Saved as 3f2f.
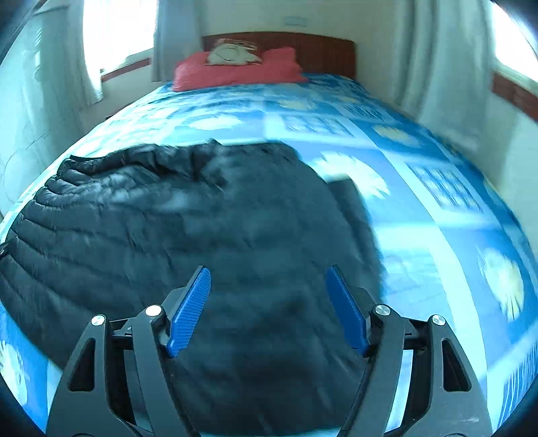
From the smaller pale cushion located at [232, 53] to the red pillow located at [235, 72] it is 157 mm.
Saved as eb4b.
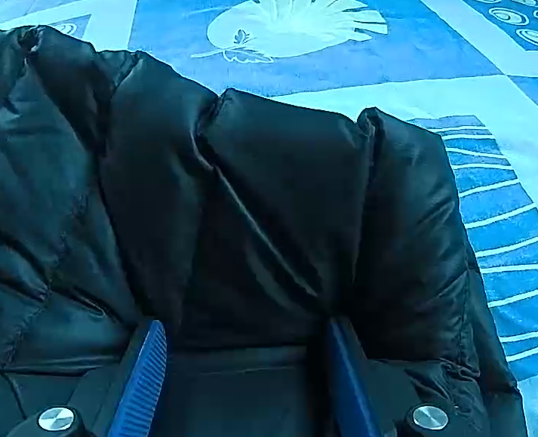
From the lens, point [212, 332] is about 114 mm away.
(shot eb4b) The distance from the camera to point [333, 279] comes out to 109 mm.
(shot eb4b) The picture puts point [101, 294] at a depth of 111 mm.
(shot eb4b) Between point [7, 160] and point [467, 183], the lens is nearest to point [7, 160].
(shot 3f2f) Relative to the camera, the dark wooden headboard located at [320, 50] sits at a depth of 1112 mm.
